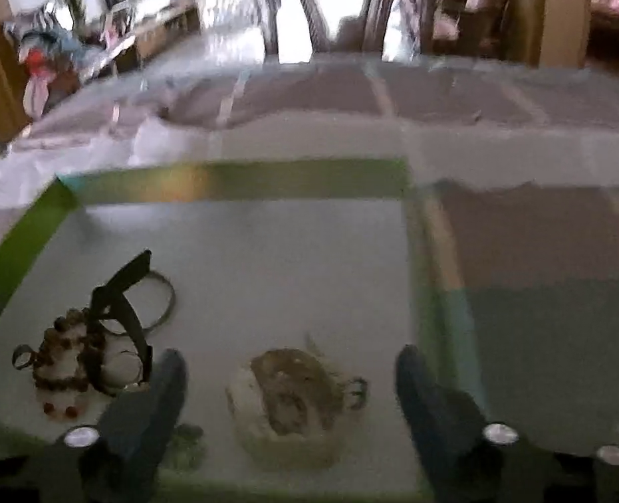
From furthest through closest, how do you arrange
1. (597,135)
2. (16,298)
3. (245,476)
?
(597,135)
(16,298)
(245,476)

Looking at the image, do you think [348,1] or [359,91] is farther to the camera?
[348,1]

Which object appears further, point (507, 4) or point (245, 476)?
point (507, 4)

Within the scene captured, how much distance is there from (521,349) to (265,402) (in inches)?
6.31

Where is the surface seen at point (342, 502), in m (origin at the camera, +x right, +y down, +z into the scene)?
(0.012, 0.085, 0.120)

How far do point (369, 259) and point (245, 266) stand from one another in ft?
0.287

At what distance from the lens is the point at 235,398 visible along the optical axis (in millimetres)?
177

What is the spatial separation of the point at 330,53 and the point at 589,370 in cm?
90.4

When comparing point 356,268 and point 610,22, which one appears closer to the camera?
point 356,268

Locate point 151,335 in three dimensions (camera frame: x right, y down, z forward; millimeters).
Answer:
(-104, 56, 253)

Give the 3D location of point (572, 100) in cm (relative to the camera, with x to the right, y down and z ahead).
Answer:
(39.5, -22.5, 49.0)

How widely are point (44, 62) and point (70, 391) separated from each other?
119.51 inches

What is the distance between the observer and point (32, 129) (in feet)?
1.911

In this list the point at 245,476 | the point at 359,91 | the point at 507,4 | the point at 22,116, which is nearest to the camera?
the point at 245,476

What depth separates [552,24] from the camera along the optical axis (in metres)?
1.590

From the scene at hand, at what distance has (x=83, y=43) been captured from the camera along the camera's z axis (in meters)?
2.661

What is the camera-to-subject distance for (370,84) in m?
0.540

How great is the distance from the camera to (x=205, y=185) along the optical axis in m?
0.283

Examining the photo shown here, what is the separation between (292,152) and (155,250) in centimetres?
17.0

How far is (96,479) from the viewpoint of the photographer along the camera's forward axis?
6.3cm

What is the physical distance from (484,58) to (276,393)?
2.644 m

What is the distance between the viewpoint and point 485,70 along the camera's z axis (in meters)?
0.572

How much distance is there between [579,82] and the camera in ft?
1.766
